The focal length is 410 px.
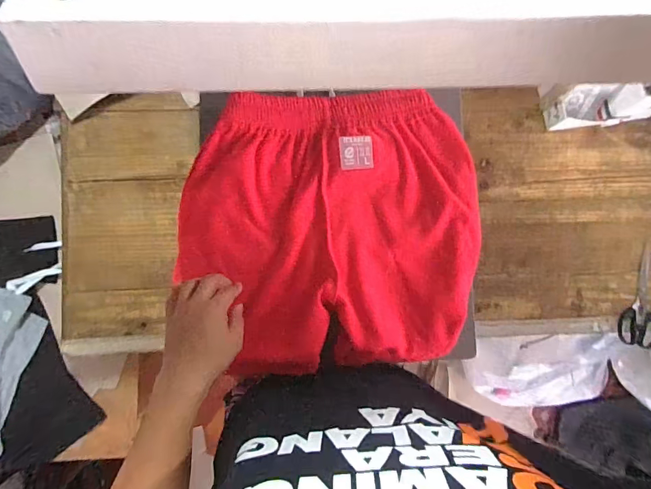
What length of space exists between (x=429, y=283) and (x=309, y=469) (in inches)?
13.19

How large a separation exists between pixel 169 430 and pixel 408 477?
0.263 metres

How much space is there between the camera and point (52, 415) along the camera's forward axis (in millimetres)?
801

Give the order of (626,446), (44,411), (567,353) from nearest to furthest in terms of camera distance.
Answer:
(44,411), (567,353), (626,446)

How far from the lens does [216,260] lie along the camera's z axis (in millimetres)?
567

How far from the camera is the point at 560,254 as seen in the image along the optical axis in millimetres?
758

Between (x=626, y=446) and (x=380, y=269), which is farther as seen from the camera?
(x=626, y=446)

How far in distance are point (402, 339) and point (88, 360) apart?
568 millimetres

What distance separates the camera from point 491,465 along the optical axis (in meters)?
0.283

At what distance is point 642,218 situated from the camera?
781mm

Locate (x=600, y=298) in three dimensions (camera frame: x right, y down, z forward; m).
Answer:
(0.502, 0.098, 0.756)

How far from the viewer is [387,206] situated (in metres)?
0.587

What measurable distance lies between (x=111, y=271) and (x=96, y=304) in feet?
0.206

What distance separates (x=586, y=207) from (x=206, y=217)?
2.237ft

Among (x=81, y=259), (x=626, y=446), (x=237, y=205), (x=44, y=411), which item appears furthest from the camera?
(x=626, y=446)

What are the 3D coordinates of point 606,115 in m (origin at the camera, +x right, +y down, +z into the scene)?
(0.518, -0.238, 0.765)

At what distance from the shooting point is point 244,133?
579 millimetres

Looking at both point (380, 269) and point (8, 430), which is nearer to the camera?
point (380, 269)

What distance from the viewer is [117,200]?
2.371 ft

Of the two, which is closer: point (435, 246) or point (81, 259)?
point (435, 246)

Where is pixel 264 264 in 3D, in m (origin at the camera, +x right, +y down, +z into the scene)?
(-0.084, 0.028, 0.573)

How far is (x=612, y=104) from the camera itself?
73.7 cm

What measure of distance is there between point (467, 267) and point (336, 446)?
1.115 ft
